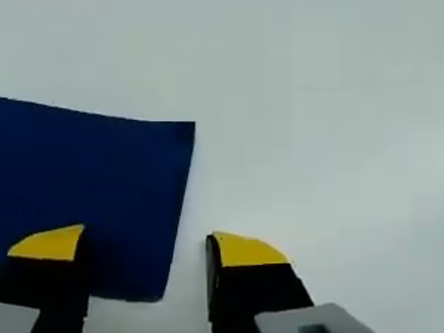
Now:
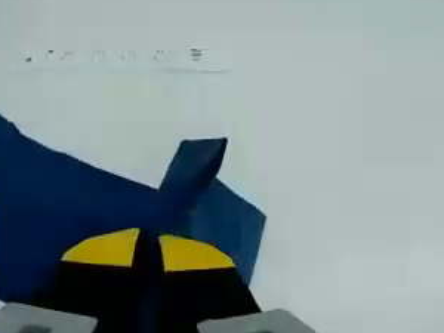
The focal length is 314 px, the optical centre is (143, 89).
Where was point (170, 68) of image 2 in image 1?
out of view
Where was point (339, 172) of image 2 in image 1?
[90, 34]
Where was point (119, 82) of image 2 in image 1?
out of view
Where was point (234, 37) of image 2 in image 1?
out of view
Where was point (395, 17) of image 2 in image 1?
out of view
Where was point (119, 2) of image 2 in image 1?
out of view
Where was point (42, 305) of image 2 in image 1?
on the gripper
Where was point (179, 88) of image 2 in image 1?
out of view
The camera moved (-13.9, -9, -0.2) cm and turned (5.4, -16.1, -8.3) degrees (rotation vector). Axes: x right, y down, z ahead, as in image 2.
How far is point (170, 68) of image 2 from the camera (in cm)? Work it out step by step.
Same point in image 1: out of view, so can't triangulate
Estimated depth ≈ 36.3 cm
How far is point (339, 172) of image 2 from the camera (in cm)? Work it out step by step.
Same point in image 1: (90, 34)
Lens distortion: too large to triangulate
Estimated depth ≈ 22.5 cm
